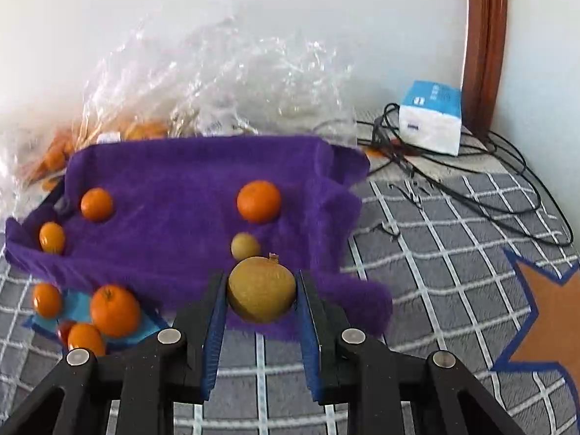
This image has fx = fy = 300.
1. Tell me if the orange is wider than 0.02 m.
yes
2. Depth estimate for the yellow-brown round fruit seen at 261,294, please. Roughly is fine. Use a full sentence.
The depth of the yellow-brown round fruit seen at 261,294 is 0.10 m.
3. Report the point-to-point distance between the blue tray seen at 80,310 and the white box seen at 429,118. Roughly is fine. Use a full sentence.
The estimated distance from the white box to the blue tray is 0.45 m.
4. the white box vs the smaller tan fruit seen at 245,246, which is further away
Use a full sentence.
Between the smaller tan fruit seen at 245,246 and the white box, the one that lies farther from the camera is the white box.
